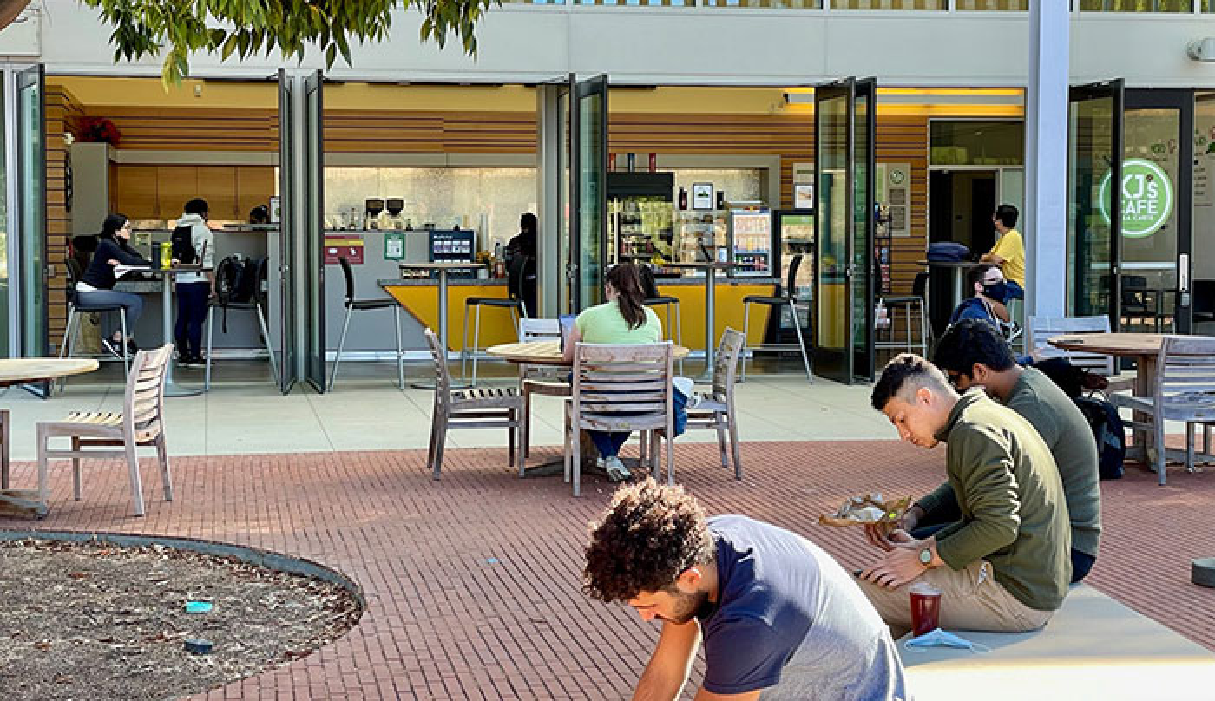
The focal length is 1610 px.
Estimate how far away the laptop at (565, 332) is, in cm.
907.4
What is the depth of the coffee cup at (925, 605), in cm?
410.9
